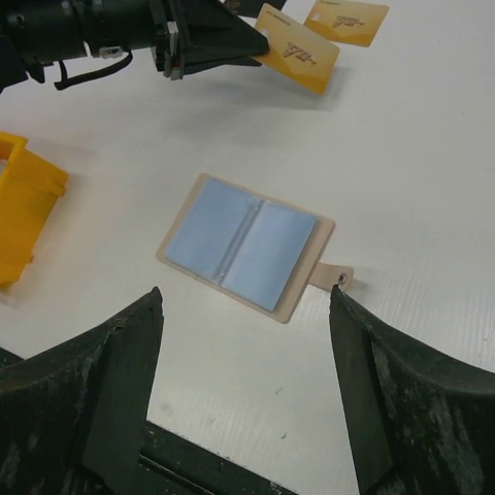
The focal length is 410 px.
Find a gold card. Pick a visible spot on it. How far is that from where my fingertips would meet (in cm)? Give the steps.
Where the fingertips would meet: at (245, 303), depth: about 14.9 cm
Gold card: at (301, 56), depth: about 38.2 cm
Ahead = object depth - fingertip depth = 38.2 - 14.9 = 23.3 cm
Right of the fingertips: about 4.4 cm
Down from the fingertips: about -20.3 cm
Straight-line distance = sqrt(ahead^2 + right^2 + down^2) = sqrt(23.3^2 + 4.4^2 + (-20.3)^2) = 31.2 cm
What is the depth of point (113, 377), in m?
0.10
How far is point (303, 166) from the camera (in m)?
0.40
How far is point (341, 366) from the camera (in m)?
0.13
